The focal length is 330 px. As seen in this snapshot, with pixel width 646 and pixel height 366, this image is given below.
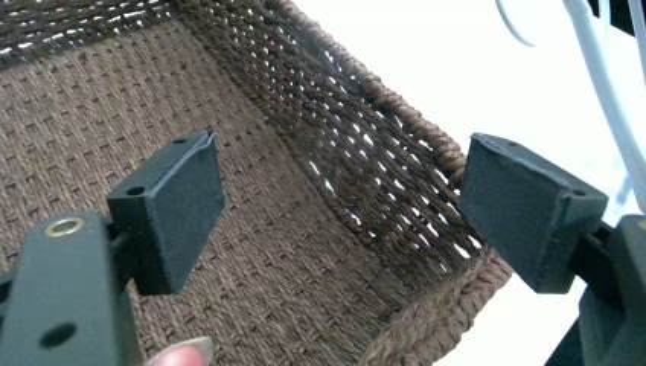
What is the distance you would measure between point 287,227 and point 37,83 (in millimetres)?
248

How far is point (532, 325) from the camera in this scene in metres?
0.23

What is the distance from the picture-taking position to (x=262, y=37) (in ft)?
0.76

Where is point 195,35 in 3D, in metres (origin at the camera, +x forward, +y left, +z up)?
(0.335, 0.130, 0.150)

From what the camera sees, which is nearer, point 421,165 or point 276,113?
point 421,165

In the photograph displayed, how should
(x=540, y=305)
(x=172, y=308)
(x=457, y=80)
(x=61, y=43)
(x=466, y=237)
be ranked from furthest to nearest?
(x=457, y=80) > (x=61, y=43) > (x=540, y=305) > (x=172, y=308) > (x=466, y=237)

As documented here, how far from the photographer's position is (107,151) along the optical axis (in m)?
0.25

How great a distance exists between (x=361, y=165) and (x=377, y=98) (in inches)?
2.01

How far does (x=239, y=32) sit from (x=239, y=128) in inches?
2.98

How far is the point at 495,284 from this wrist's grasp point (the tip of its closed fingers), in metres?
0.07

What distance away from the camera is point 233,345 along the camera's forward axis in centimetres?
19.5

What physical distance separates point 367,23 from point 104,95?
29.8 centimetres

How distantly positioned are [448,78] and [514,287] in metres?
0.23

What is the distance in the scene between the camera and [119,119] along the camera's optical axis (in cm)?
27.0

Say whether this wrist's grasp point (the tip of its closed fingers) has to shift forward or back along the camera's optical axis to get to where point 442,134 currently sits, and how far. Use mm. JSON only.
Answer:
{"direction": "forward", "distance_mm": 39}

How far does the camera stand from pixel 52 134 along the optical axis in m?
0.25

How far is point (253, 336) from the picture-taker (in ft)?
0.65

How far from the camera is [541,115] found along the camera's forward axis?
0.36 m

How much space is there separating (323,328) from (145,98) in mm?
239

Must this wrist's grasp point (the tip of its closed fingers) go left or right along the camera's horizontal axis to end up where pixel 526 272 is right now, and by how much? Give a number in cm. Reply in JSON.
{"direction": "right", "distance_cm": 4.6}

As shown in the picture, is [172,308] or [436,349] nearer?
[436,349]

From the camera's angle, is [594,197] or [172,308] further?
[172,308]

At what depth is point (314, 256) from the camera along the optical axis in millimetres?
231

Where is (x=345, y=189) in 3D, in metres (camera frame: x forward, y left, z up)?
(0.237, -0.016, -0.005)

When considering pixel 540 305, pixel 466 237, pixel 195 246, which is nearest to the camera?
pixel 195 246

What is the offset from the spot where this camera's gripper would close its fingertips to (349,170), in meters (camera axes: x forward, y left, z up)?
(0.111, -0.013, 0.004)

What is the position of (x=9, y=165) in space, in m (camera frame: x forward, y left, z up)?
(0.235, 0.224, 0.013)
